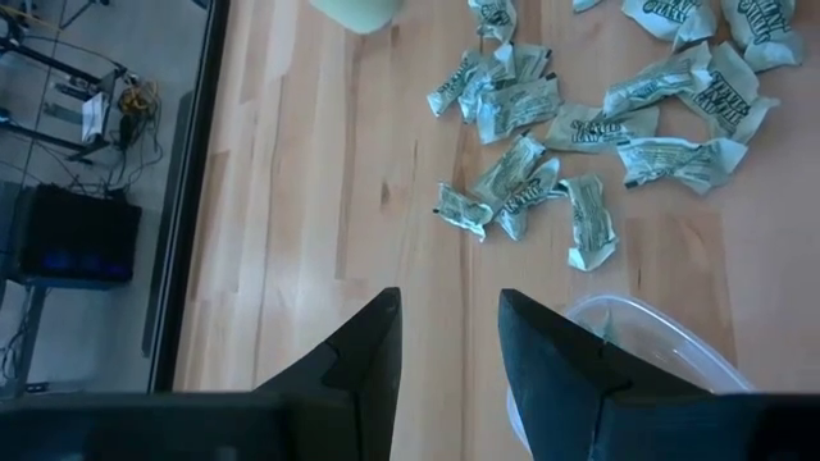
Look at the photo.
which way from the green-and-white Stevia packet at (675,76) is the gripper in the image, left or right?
left
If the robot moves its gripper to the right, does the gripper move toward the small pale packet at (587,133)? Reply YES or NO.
YES
